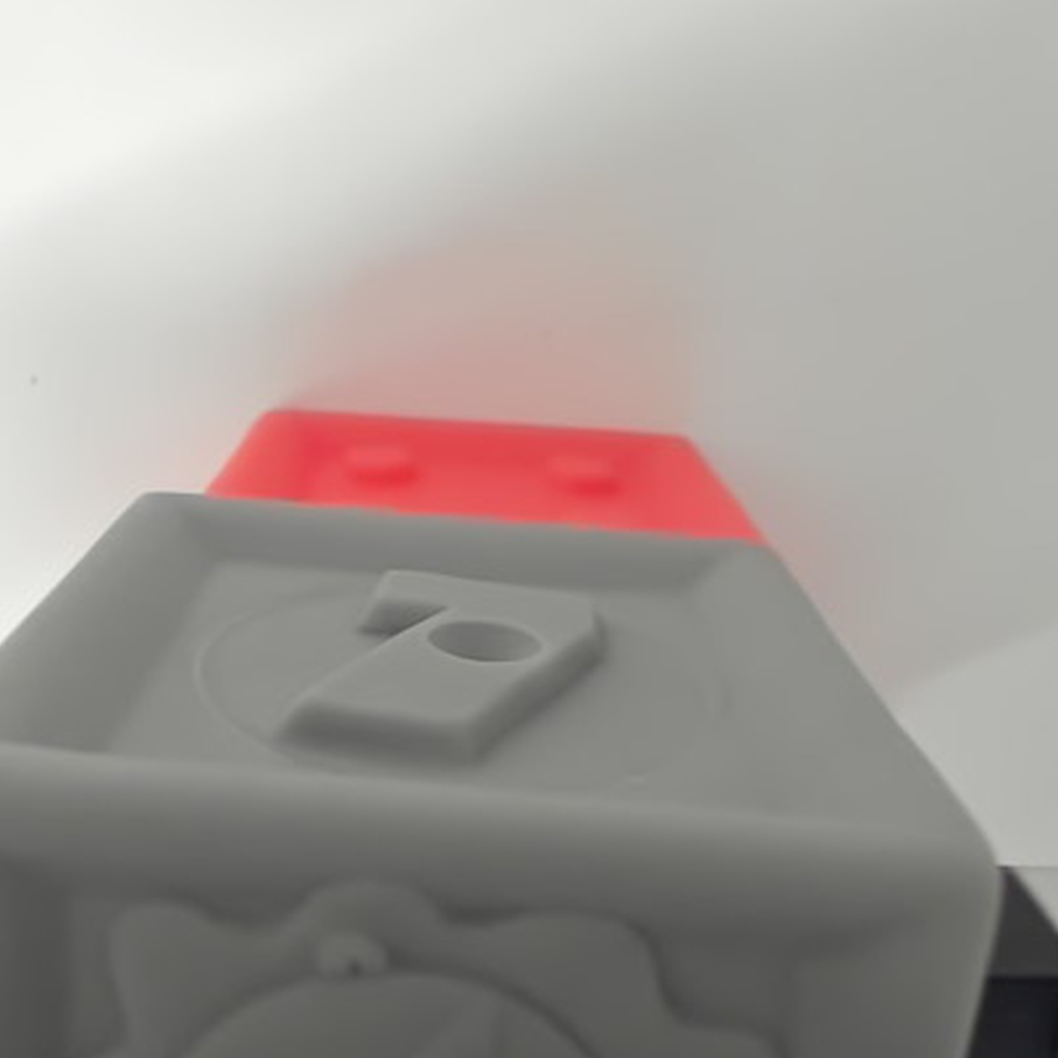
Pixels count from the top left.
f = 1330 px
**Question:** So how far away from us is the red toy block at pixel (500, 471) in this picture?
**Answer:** Roughly 15.1 centimeters.

